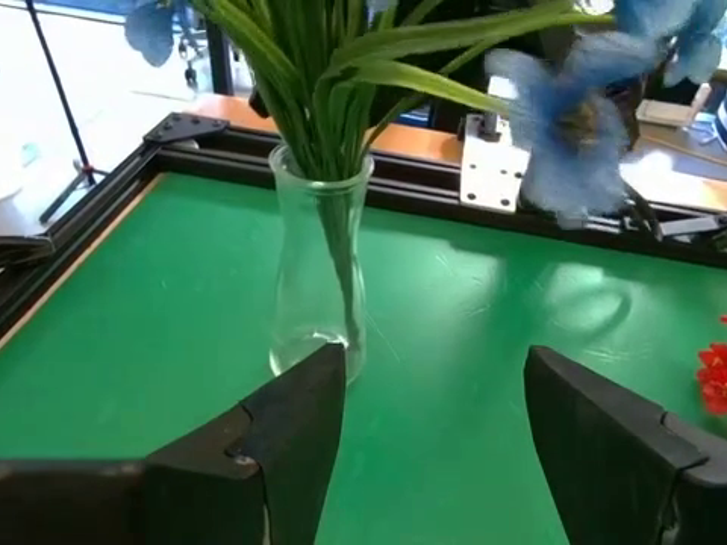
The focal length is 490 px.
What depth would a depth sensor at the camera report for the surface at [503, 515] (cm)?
24.6 centimeters
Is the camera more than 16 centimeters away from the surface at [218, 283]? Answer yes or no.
yes
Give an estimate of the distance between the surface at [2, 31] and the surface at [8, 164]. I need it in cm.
142.2 centimeters
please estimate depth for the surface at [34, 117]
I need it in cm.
219.2 centimeters
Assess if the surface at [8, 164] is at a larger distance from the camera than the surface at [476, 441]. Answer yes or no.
yes
